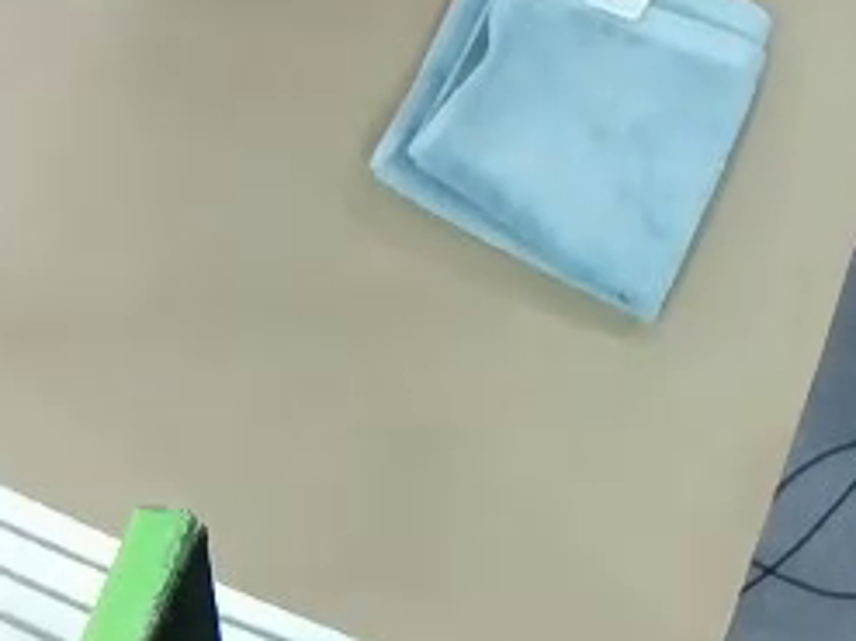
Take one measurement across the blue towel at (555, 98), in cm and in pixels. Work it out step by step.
Real span ≈ 17.9 cm
Edges: (430, 44), (722, 171)
Apparent span = √((722 − 430)² + (171 − 44)²) = 318 px
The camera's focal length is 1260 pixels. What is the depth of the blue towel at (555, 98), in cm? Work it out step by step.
Depth = focal length × real span / apparent span = 1260 × 17.9 / 318 = 70.9 cm
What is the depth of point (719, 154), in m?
0.691
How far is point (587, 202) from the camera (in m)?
0.672
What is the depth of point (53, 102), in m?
0.693
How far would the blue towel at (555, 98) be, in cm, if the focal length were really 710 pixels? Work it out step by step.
Depth = focal length × real span / apparent span = 710 × 17.9 / 318 = 40.0 cm
